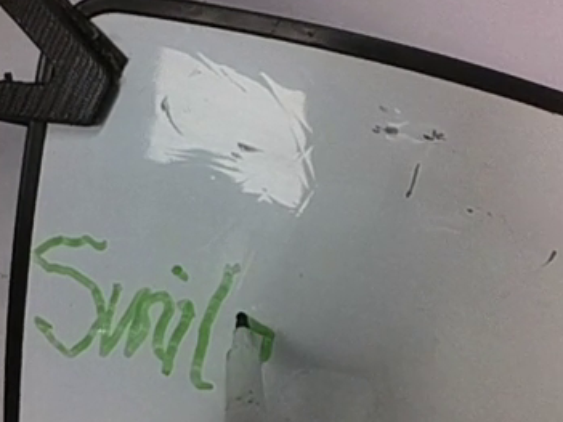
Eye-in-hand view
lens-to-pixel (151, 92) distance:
0.129 m
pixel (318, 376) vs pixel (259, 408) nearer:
Pixel (259, 408)
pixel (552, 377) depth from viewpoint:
0.129 m
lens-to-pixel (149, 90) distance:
0.129 m
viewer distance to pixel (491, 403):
0.132 m
